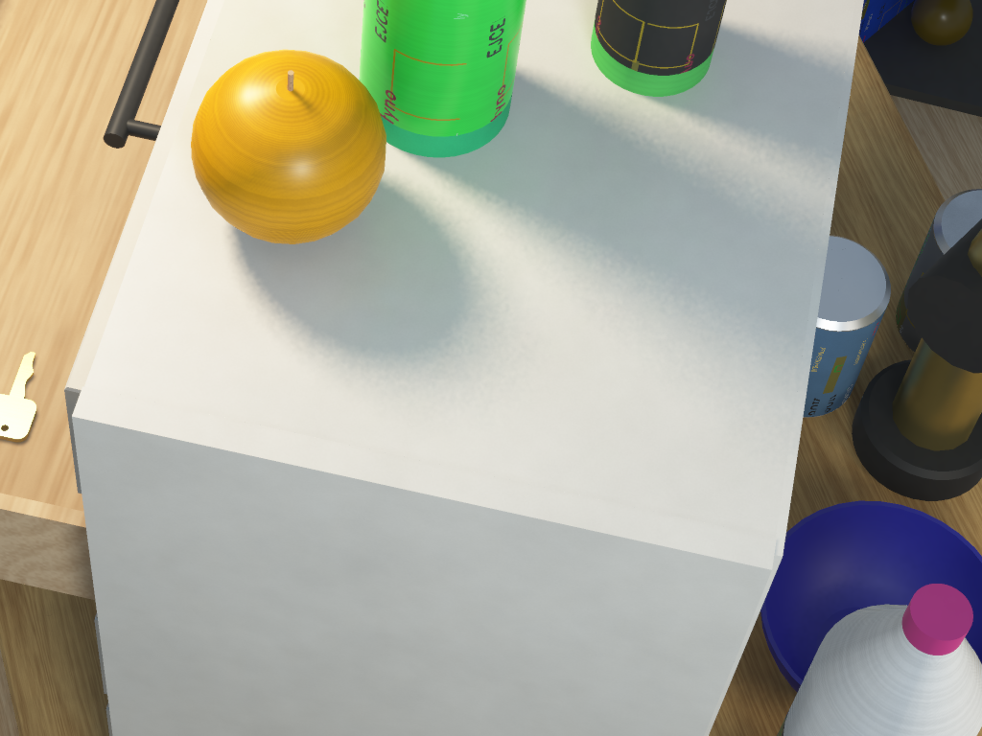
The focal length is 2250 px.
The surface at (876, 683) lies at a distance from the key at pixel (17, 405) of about 45.5 cm.
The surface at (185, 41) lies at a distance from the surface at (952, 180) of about 152.0 cm.
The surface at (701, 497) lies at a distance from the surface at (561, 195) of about 16.2 cm.
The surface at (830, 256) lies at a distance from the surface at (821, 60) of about 36.9 cm.
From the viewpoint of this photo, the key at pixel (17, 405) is 115.8 cm away.
